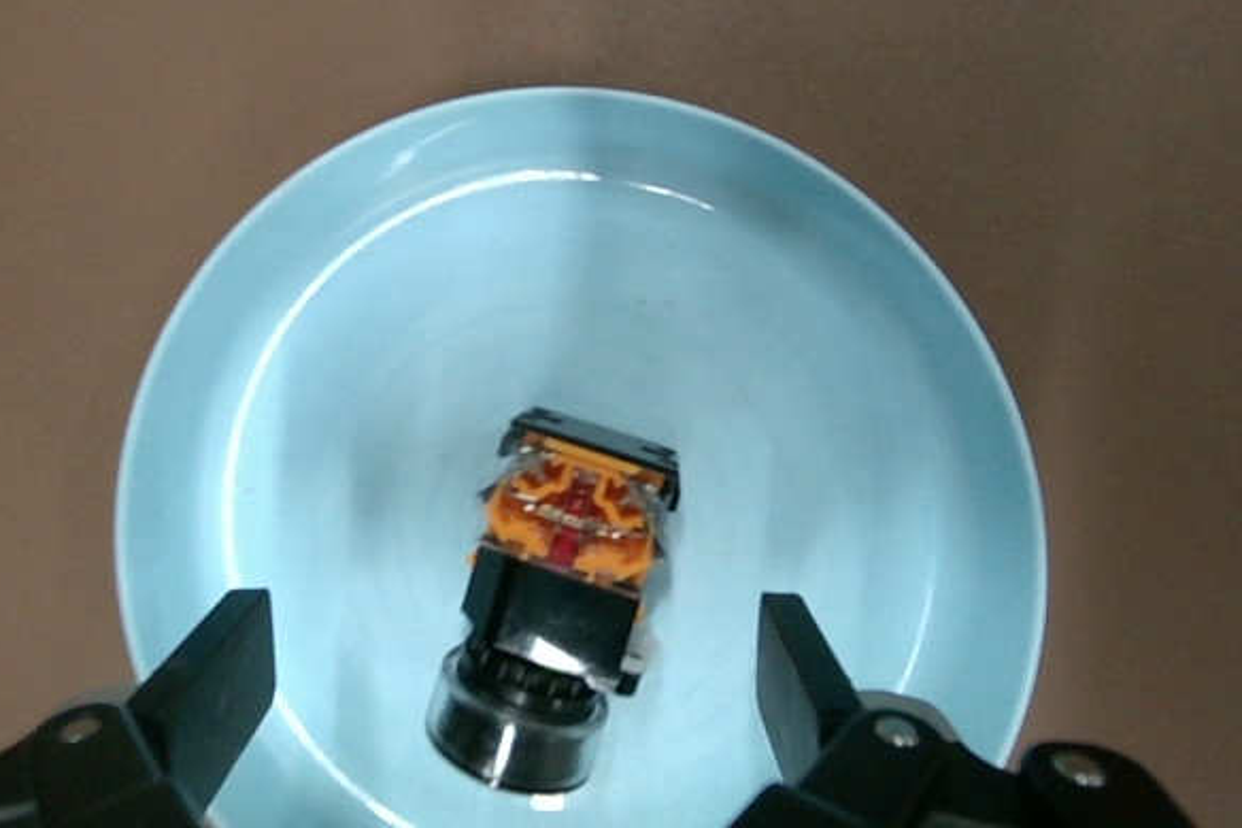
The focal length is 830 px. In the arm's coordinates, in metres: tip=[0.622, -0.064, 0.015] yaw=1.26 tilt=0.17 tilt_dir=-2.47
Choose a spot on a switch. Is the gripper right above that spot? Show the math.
Switch: pixel (517, 703)
Going straight down, the gripper lands at: (516, 638)
Error right in the image ~ 0.002 m
Error up in the image ~ -0.008 m
Image right, in the arm's axes = (cos(yaw), sin(yaw)) = (cos(1.26), sin(1.26)) = (0.306, 0.952)
Image up, in the arm's axes = (-sin(yaw), cos(yaw)) = (-0.952, 0.306)
Move = error right * image right + error up * image up = 0.002 * (0.306, 0.952) + (-0.008) * (-0.952, 0.306) = (0.008, -0.001) m
Target = tip + move = (0.622, -0.064) + (0.008, -0.001) = (0.630, -0.065) m
Length of the move = sqrt(0.008**2 + (-0.001)**2) = 0.008 m
Lined up (within 0.02 m)? 0.008 < 0.02, so yes
